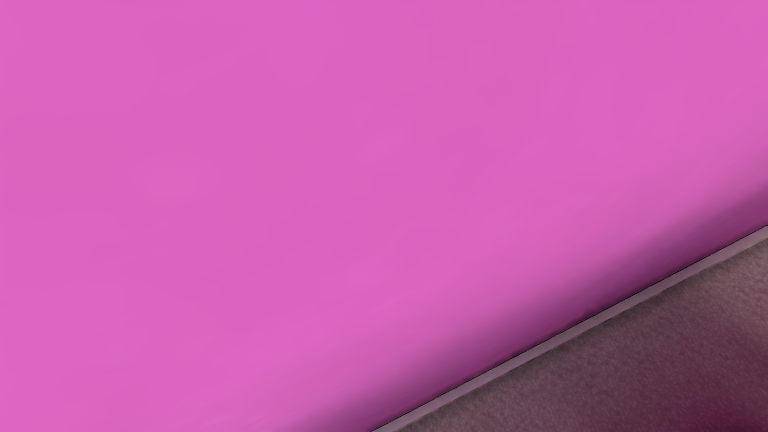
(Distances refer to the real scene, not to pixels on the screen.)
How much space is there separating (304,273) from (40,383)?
113 millimetres

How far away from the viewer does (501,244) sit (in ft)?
0.77

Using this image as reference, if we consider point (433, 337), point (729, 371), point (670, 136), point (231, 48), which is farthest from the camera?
point (729, 371)

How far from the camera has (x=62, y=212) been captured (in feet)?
0.29

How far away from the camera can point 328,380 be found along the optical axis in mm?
330

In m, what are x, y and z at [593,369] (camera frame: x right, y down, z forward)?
(0.527, 0.386, 0.888)

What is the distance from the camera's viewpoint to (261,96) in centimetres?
8.7

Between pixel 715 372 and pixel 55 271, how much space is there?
1.19 meters

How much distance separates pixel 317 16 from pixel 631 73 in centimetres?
13.3

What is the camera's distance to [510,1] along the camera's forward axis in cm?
9.4

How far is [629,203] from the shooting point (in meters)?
0.28

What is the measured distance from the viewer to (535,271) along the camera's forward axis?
32.9cm

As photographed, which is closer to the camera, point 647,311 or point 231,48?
point 231,48

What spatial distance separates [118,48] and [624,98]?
0.18 meters

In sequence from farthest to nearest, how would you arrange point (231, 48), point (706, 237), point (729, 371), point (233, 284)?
point (729, 371)
point (706, 237)
point (233, 284)
point (231, 48)

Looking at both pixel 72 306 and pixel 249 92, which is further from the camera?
pixel 72 306

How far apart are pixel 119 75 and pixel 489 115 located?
108 millimetres

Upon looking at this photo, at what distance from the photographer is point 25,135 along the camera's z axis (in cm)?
7.2

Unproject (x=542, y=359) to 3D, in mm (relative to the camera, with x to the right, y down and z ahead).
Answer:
(415, 376, 924)

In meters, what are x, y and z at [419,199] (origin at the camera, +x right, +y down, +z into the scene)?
(0.015, -0.007, 0.152)

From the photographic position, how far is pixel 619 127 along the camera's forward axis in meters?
0.17

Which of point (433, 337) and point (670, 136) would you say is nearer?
point (670, 136)

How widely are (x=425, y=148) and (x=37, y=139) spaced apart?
10.3 cm
